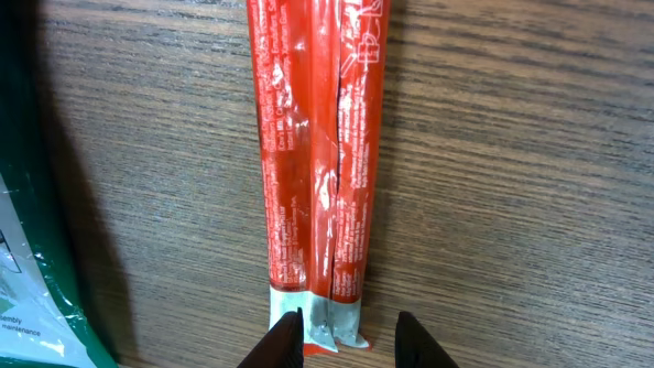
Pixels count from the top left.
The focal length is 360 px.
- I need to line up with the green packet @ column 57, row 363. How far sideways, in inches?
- 4.6 inches left
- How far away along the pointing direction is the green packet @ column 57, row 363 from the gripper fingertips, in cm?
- roughly 3.0 centimeters
